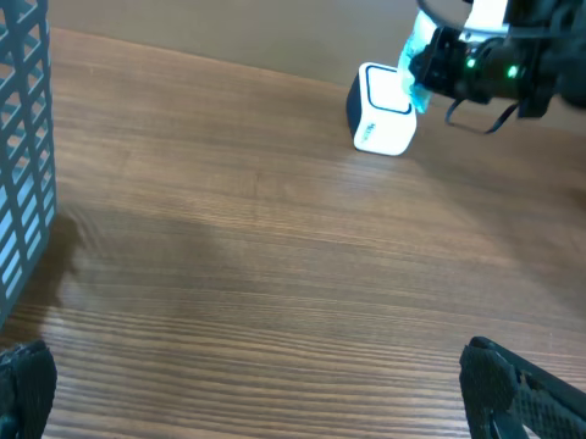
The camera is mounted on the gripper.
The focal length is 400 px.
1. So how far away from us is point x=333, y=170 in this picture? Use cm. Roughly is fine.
The depth is 57 centimetres.
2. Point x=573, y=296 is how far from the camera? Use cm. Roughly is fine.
The camera is 54 centimetres from point x=573, y=296.
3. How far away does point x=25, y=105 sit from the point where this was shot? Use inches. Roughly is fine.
It's about 9 inches away.
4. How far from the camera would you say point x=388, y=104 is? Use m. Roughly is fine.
About 0.60 metres from the camera.
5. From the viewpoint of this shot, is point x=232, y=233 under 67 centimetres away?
Yes
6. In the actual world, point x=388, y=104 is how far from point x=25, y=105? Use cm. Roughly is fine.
My estimate is 49 centimetres.
